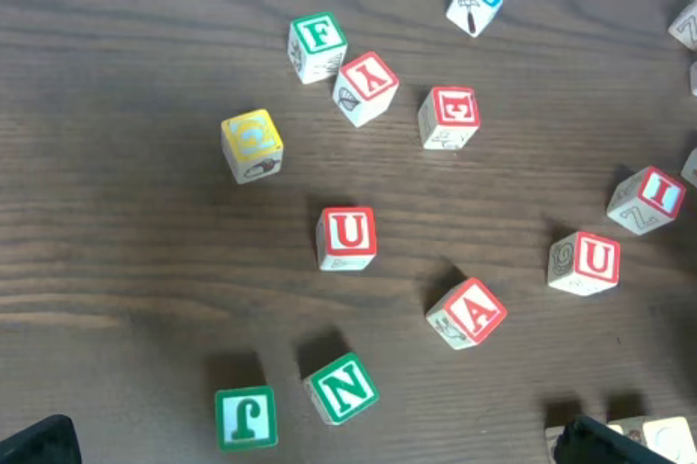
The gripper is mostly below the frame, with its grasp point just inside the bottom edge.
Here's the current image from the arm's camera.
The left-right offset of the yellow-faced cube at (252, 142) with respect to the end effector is 3.7 cm left.
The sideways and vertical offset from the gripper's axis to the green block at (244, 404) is 3.5 cm left and 10.1 cm down.
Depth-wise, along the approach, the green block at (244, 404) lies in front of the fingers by 12.6 cm.
